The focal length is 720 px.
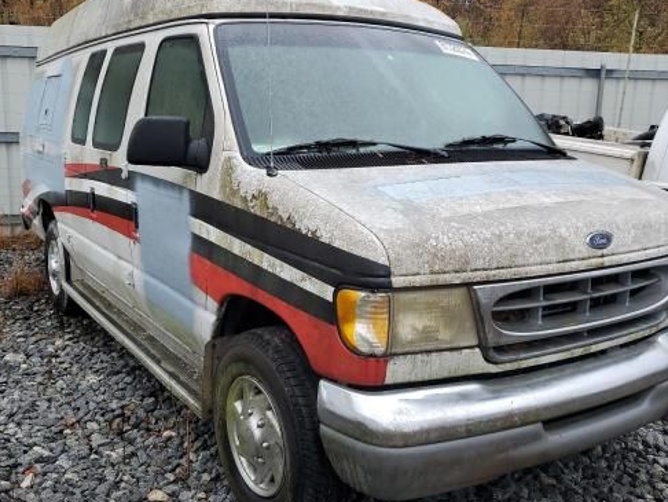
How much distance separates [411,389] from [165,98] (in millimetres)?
2152

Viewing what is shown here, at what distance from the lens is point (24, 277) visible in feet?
21.8

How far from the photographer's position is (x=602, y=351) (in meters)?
2.99

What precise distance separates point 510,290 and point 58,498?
231cm

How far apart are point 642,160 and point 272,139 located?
11.7ft

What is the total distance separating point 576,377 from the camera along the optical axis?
111 inches

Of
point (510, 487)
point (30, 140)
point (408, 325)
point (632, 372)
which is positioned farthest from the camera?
point (30, 140)

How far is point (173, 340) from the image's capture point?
3862mm

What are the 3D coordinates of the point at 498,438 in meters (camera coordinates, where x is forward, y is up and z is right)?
(2.58, -0.66, 0.58)

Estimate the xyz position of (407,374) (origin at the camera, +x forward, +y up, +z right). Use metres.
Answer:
(2.52, -0.43, 0.25)

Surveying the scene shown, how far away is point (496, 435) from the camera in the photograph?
257cm

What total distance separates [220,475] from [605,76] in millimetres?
8821

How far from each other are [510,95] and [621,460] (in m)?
2.07

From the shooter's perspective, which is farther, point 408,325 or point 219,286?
point 219,286

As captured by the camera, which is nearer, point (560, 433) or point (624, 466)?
point (560, 433)

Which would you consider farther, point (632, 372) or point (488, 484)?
point (488, 484)

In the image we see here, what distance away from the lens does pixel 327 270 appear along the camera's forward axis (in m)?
2.56

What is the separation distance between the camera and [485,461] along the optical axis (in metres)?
2.58

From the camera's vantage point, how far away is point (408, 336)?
2.49 meters

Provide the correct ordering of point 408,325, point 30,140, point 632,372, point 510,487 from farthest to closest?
1. point 30,140
2. point 510,487
3. point 632,372
4. point 408,325

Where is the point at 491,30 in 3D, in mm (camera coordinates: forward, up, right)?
(21116, 6280, 4482)

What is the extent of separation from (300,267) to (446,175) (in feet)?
2.59

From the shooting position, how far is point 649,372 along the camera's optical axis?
3.01 meters
